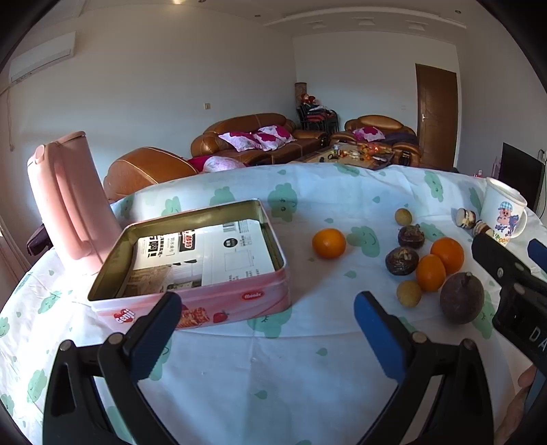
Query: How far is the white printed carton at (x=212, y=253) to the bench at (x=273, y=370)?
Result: 168 mm
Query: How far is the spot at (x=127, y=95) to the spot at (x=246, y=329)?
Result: 2602 mm
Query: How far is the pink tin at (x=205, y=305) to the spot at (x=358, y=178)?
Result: 278 mm
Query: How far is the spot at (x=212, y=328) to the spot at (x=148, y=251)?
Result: 168 mm
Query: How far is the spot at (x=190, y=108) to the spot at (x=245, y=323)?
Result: 2863 mm
